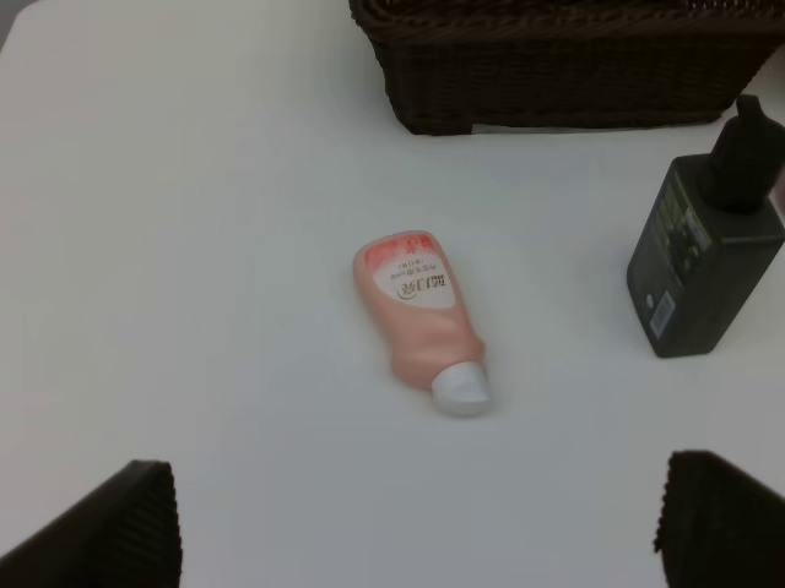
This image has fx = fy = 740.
Operator: gripper has to go right for the white cap at (463, 390)? True or false?
Robot: true
Operator: You're trying to reach the dark green rectangular pump bottle at (702, 260). Move left or right?
Robot: right
Operator: Figure out the distance from the fingertips to the white label at (416, 282).
Robot: 29.3 centimeters
